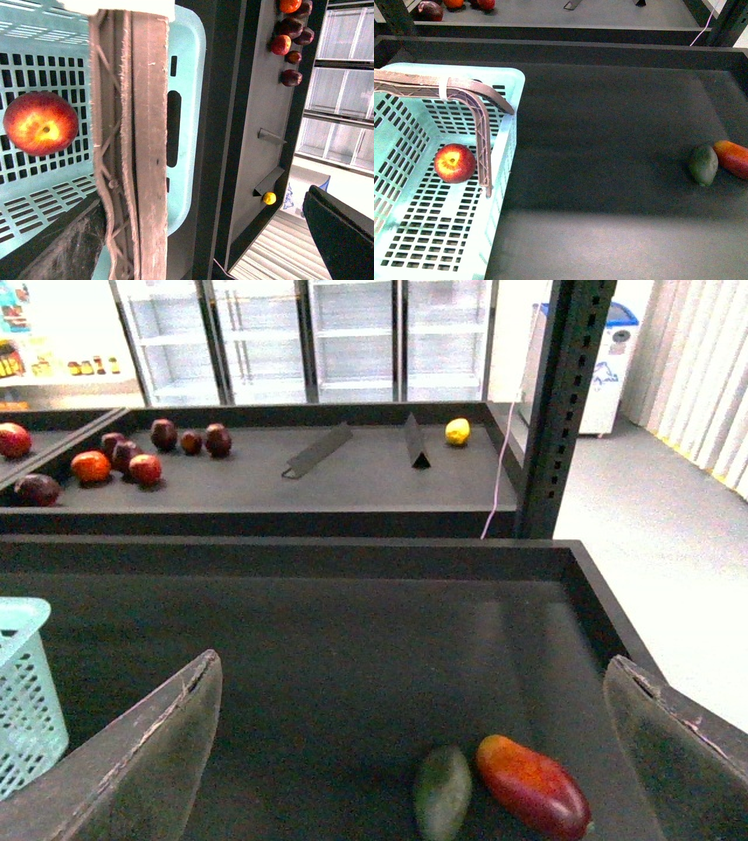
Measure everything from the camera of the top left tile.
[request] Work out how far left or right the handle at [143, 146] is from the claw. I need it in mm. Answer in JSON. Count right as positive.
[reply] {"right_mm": -24}
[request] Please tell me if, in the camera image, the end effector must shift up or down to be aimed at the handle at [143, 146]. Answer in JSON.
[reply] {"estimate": "up"}
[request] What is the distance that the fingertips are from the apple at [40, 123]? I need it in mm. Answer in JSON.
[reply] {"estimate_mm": 234}
